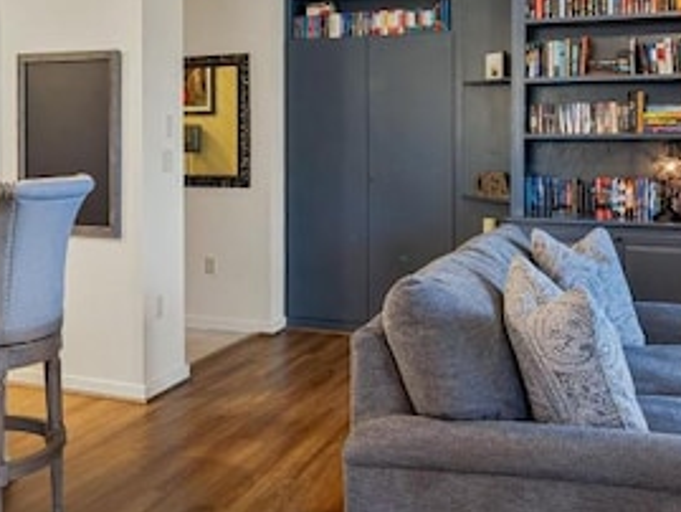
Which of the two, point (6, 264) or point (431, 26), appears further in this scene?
point (431, 26)

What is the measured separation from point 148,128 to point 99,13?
61 cm

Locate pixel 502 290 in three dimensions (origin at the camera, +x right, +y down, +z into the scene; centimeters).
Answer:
(45, 9, 254)

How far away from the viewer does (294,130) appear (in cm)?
588

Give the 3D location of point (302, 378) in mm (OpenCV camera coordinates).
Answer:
(-219, 643, 4757)

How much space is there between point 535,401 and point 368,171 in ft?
12.3

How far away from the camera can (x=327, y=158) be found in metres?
5.84

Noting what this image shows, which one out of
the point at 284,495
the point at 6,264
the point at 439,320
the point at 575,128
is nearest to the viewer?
the point at 439,320

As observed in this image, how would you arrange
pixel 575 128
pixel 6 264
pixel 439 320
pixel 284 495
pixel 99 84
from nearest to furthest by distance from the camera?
1. pixel 439 320
2. pixel 6 264
3. pixel 284 495
4. pixel 99 84
5. pixel 575 128

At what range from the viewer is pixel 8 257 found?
2.48m

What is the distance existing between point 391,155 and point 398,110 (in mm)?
298

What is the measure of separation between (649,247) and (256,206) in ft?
7.95

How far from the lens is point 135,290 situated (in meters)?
4.24

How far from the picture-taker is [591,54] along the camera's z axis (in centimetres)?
514

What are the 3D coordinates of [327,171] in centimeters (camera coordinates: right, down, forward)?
(-10, -58, 585)

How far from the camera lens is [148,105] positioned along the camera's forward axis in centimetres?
419

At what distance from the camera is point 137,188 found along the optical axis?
4182 millimetres

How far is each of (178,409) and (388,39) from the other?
279 cm

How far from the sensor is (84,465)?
3430 mm

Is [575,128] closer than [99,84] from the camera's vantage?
No

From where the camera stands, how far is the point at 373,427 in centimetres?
214

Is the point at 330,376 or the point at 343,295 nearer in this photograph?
the point at 330,376

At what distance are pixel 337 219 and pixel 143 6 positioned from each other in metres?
2.26
